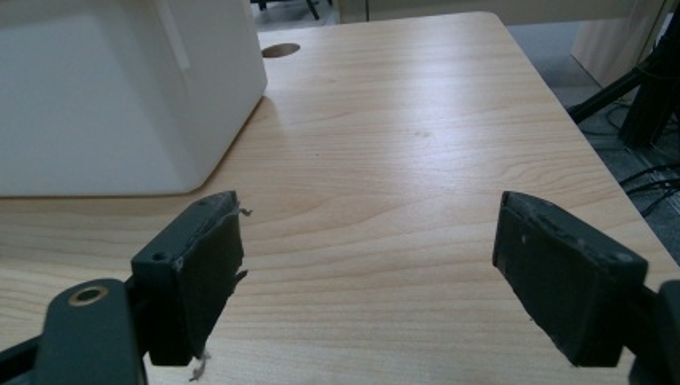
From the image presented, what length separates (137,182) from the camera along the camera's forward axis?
8.08 inches

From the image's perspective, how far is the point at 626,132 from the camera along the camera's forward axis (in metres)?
1.163

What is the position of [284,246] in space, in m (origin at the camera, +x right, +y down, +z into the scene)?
(-0.026, 0.026, 0.169)

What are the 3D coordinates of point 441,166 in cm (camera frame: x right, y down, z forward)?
(6.0, -1.5, 20.3)

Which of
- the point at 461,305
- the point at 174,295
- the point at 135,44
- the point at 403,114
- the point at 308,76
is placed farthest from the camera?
the point at 308,76

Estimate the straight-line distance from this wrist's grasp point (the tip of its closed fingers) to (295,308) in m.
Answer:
0.057

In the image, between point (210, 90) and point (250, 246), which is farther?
point (210, 90)

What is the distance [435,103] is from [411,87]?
3.4cm

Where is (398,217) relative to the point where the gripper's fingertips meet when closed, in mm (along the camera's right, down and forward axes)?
(21, 6, 63)

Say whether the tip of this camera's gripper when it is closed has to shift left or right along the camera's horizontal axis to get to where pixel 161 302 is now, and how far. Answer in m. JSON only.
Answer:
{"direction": "left", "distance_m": 0.041}

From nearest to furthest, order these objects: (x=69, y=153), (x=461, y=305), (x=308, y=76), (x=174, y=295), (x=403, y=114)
(x=174, y=295)
(x=461, y=305)
(x=69, y=153)
(x=403, y=114)
(x=308, y=76)

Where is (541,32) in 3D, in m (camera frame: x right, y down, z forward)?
(1.203, -0.949, 2.061)

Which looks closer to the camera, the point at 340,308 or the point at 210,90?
the point at 340,308

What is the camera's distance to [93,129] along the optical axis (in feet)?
0.602

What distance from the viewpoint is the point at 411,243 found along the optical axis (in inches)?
6.36

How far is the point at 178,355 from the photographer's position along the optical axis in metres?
0.065

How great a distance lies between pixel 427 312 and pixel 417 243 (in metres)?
0.035

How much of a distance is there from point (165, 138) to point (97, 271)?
7.5cm

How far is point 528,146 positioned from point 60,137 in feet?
0.875

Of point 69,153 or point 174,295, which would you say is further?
point 69,153

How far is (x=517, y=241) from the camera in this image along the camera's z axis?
8.3 centimetres

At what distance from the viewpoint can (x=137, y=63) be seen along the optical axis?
0.162 m

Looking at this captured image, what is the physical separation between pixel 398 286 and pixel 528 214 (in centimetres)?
7.6

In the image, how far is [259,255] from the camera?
0.167 metres

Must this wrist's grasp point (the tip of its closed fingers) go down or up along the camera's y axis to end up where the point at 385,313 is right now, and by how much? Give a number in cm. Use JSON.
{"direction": "down", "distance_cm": 4.1}

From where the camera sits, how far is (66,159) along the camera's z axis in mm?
200

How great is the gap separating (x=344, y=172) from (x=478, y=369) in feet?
0.412
